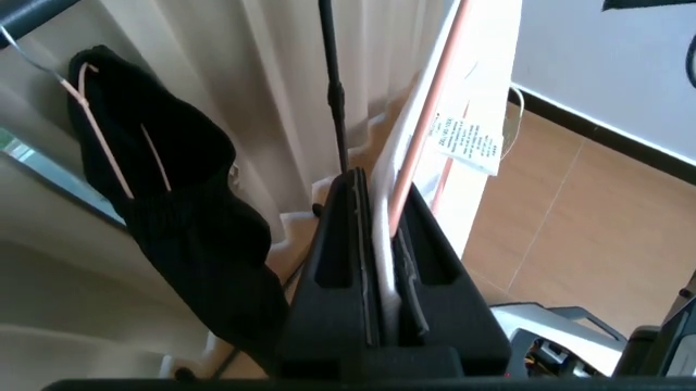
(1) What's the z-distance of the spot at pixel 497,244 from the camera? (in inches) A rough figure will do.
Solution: about 53 inches
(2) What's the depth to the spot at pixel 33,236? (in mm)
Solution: about 555 millimetres
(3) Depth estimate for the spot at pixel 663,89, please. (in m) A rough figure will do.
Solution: about 1.17 metres
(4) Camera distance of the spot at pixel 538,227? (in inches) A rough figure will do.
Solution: about 53 inches
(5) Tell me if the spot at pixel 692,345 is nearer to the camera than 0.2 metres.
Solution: no
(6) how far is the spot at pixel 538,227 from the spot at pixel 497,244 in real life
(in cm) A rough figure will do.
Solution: about 18 centimetres
